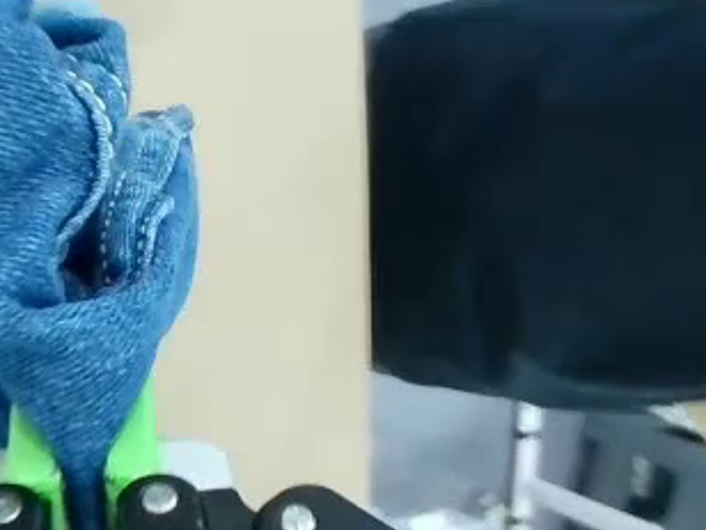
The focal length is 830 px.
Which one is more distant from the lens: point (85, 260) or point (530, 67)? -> point (530, 67)
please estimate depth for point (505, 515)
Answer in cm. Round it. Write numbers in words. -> one hundred eighty-four centimetres
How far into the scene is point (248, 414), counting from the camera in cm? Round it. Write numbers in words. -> fifty-three centimetres
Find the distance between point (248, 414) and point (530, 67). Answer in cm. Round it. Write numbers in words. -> thirty centimetres
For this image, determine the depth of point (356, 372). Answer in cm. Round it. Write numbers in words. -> fifty-eight centimetres
